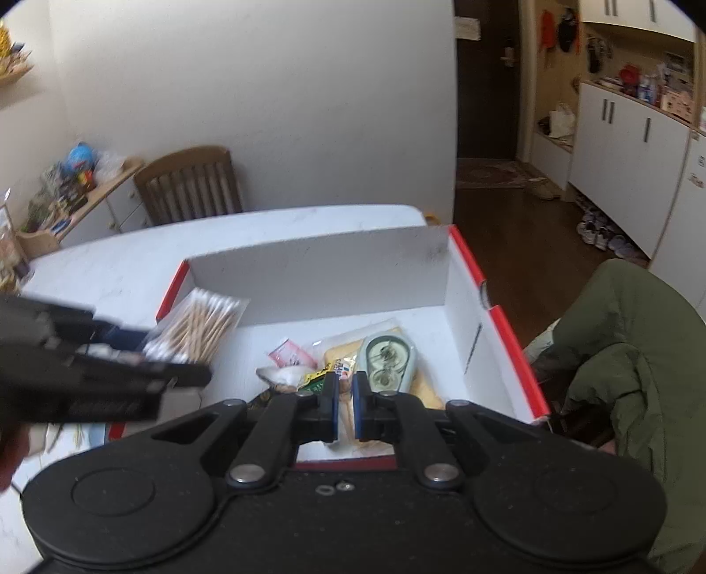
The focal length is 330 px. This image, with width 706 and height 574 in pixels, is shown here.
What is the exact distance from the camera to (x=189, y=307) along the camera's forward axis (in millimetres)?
218

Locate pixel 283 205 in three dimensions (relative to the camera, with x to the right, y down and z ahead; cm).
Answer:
(-25.7, -39.1, 128.2)

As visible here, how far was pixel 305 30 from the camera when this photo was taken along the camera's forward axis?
81.6 centimetres

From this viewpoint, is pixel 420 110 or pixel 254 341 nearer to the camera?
pixel 254 341

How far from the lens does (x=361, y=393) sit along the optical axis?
0.354ft

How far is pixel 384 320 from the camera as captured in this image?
0.326 meters

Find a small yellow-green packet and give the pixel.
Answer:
[320,380]

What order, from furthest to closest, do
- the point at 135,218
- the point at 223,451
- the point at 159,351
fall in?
the point at 135,218
the point at 159,351
the point at 223,451

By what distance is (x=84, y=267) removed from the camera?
55.7cm

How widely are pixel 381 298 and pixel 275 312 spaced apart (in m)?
0.119

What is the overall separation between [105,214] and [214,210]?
0.454 m

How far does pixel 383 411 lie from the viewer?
0.097 meters

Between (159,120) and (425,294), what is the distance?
1249 mm

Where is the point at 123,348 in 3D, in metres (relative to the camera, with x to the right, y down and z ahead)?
(-0.151, 0.031, 0.182)

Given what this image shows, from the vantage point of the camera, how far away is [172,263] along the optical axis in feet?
1.654

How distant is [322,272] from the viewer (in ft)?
1.081

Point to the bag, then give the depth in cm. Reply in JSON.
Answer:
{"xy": [199, 325], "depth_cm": 21.1}

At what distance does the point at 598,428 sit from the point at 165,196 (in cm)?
155.0

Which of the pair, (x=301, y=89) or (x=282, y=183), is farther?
(x=282, y=183)

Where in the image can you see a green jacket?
(631, 353)
